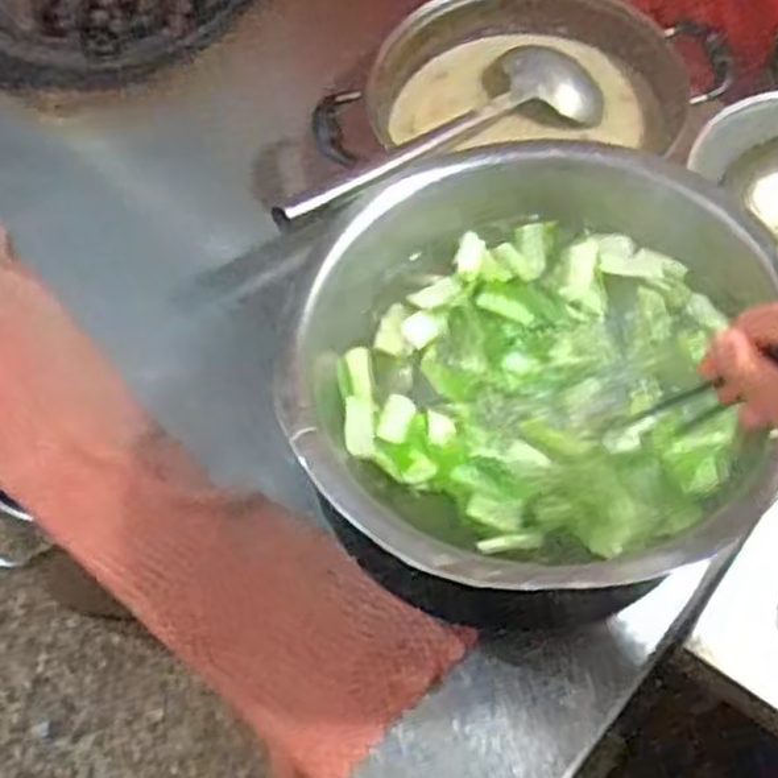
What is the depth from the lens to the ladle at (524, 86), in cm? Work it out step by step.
Edges: (272, 210), (604, 99)
Physical size parallel to the image plane ~ 28.4 cm
Apparent size = sqrt((604 - 272)**2 + (210 - 99)**2) = 350 px
Focal length ~ 940 px
Depth = focal length * physical size / apparent size = 940 * 28.4 / 350 = 76.3 cm
